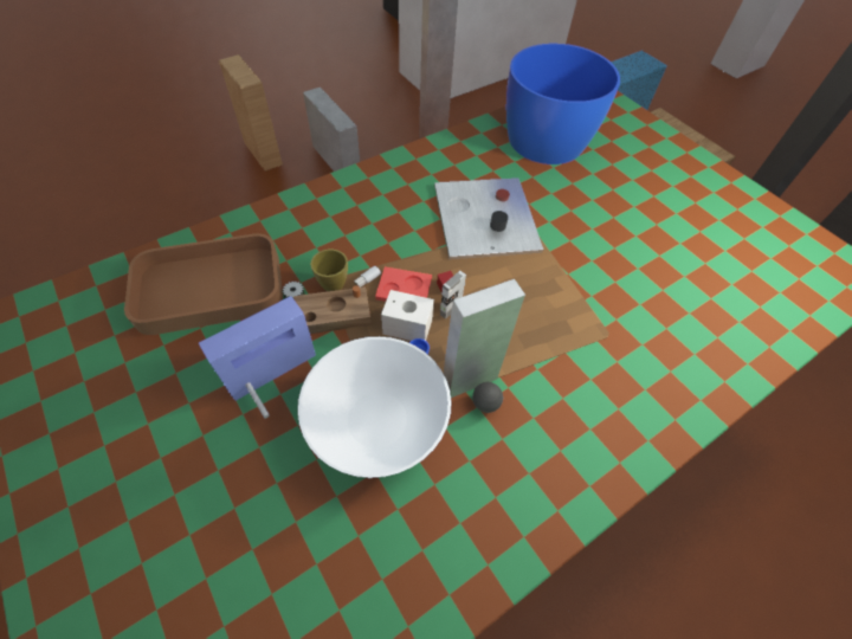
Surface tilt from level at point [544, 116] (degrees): 86
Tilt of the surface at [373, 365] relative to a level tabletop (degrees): 50
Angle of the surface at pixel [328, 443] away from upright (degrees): 39
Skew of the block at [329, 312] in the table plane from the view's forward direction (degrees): 76
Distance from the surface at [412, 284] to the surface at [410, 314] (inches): 4
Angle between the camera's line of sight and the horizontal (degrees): 56
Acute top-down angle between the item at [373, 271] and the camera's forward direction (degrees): 42
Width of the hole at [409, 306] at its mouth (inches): 1
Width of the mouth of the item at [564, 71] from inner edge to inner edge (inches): 8
